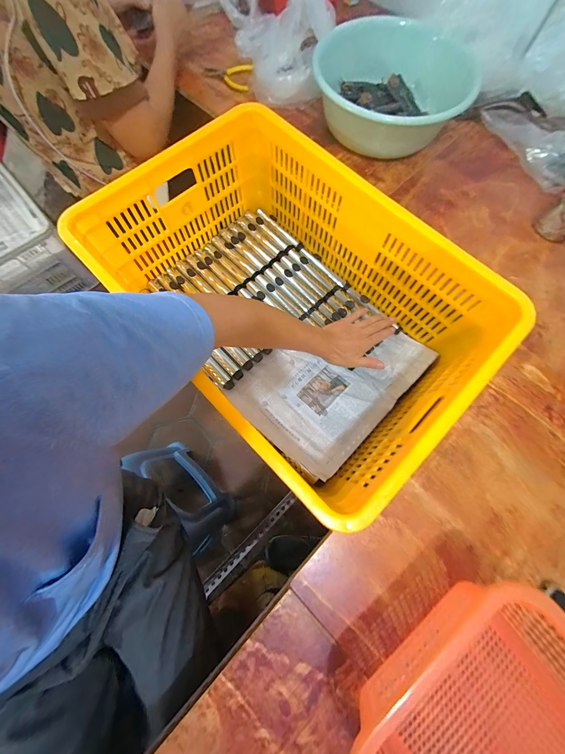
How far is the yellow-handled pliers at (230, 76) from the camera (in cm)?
61.8
